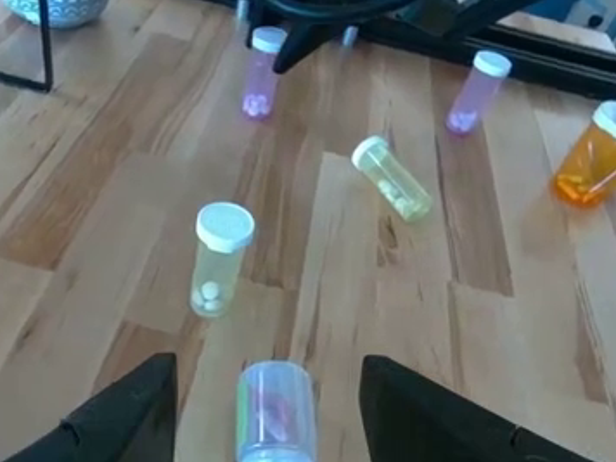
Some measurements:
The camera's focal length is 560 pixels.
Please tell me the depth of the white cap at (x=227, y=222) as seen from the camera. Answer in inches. About 10.2 inches.
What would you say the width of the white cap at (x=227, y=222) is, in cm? Looks like 2.6 centimeters.
